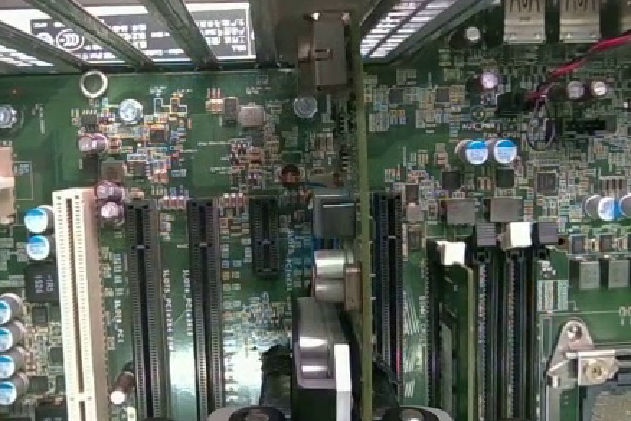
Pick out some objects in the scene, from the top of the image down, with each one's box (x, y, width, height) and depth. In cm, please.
blue capacitor: [488, 138, 31, 28], 18.6 cm
blue capacitor: [455, 140, 35, 26], 18.7 cm
black PCIe slot: [372, 193, 31, 191], 18.8 cm
black PCIe slot: [249, 196, 30, 82], 18.8 cm
black PCIe slot: [125, 200, 45, 218], 18.9 cm
blue capacitor: [23, 205, 32, 30], 18.3 cm
blue capacitor: [26, 235, 27, 26], 18.4 cm
black memory slot: [426, 239, 29, 168], 19.2 cm
black memory slot: [514, 248, 26, 172], 19.7 cm
black memory slot: [496, 251, 28, 167], 19.3 cm

